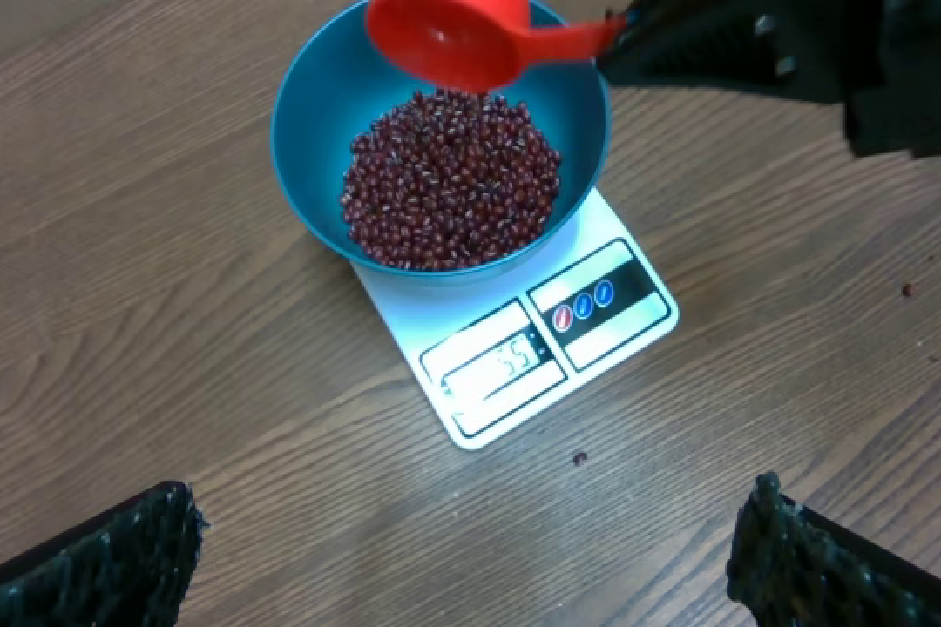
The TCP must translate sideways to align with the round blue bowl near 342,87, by 0.074 m left.
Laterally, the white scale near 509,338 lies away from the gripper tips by 0.021 m right.
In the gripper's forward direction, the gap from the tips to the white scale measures 0.217 m.
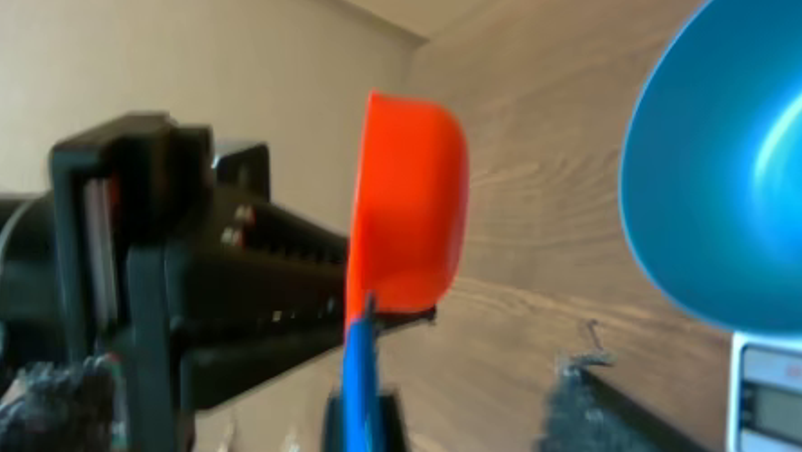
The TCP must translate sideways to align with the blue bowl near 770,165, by 0.213 m right.
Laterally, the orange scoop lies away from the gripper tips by 0.016 m right.
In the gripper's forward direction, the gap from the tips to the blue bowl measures 0.196 m.
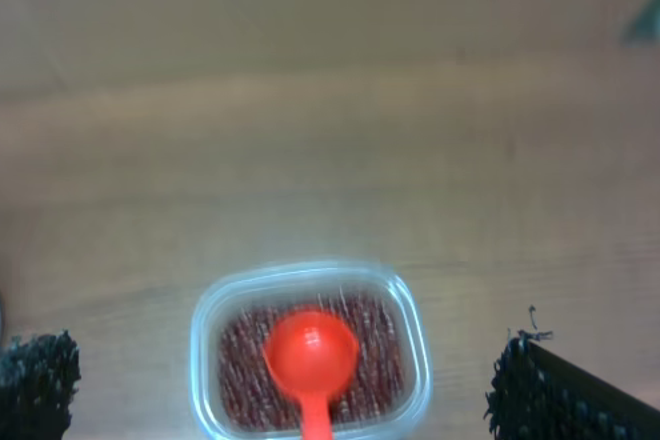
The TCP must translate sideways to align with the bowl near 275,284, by 0.013 m left.
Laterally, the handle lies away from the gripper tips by 0.012 m right.
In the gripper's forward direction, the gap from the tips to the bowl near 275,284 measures 0.191 m.
